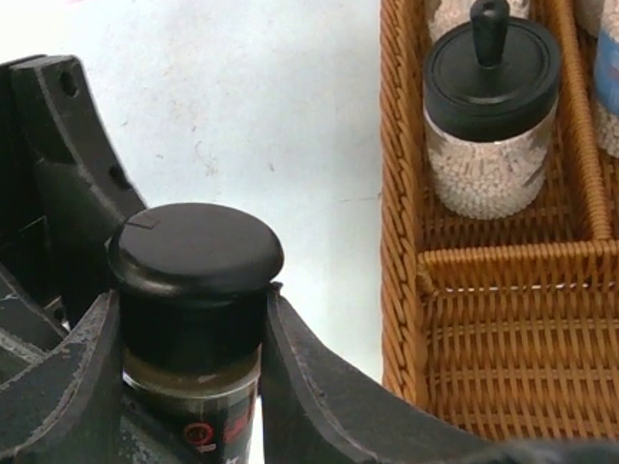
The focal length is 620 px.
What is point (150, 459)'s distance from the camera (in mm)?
148

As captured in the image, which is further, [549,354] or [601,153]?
[601,153]

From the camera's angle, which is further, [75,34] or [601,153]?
[75,34]

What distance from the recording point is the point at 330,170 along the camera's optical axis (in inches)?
18.12

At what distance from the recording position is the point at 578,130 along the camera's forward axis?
357mm

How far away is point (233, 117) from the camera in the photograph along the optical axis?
1.682 ft

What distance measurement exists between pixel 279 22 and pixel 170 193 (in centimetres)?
18.8

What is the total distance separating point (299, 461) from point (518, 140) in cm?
26.7

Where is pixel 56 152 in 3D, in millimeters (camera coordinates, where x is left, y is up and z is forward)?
(75, 24, 174)

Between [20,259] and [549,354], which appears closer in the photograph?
[20,259]

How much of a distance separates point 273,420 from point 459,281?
0.260 metres

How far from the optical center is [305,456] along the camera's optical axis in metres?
0.089

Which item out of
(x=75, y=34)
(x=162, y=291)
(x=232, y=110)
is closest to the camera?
(x=162, y=291)

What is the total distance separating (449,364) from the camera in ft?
1.189

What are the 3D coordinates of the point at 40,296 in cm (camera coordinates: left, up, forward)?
(8.6, -2.1, 18.5)

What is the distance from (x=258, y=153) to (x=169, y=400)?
361 mm

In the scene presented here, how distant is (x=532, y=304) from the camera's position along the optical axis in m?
0.370

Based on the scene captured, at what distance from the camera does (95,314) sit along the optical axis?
4.70 inches

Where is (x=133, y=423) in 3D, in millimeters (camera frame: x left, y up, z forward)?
(41, -45, 140)

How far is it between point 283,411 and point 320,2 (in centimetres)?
50.1

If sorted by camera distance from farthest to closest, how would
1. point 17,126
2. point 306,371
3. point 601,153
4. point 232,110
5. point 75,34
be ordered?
point 75,34, point 232,110, point 601,153, point 17,126, point 306,371

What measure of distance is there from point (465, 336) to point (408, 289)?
0.058 meters

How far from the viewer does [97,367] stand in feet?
0.305
